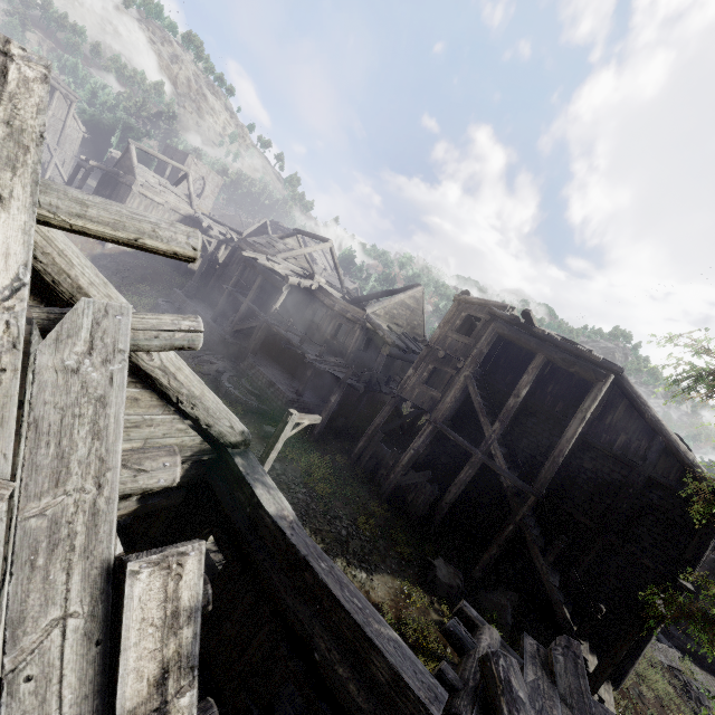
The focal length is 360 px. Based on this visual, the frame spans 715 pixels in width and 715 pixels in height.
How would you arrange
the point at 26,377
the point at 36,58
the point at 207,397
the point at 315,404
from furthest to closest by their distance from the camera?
1. the point at 315,404
2. the point at 207,397
3. the point at 36,58
4. the point at 26,377

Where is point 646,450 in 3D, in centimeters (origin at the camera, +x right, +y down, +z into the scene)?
(1117, 361, 1383)

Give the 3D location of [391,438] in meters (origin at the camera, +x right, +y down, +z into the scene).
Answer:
(2.03, 4.82, 21.27)

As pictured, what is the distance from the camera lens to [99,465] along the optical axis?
1.77 metres

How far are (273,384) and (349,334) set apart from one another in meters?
5.20

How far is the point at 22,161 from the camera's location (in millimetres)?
1736

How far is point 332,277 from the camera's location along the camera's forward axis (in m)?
54.8

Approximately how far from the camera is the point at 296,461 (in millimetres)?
15977

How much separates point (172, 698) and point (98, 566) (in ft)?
2.58

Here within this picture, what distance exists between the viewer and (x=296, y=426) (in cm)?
1057

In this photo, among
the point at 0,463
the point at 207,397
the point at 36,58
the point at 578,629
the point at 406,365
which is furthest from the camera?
the point at 406,365

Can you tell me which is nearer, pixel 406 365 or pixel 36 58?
pixel 36 58

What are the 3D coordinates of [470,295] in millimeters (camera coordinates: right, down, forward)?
(5318, -2908, 16766)

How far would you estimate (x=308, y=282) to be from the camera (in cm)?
2219

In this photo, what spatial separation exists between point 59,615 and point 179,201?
36233 millimetres

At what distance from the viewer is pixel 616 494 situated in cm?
1403

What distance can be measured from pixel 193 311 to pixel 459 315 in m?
18.1

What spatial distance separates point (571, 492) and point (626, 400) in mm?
4338

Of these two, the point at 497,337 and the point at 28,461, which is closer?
the point at 28,461

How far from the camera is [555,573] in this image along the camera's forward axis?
13.6 m

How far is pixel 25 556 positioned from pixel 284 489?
13.4 metres

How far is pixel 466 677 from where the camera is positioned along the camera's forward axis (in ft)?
13.8

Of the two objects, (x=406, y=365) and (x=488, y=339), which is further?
(x=406, y=365)
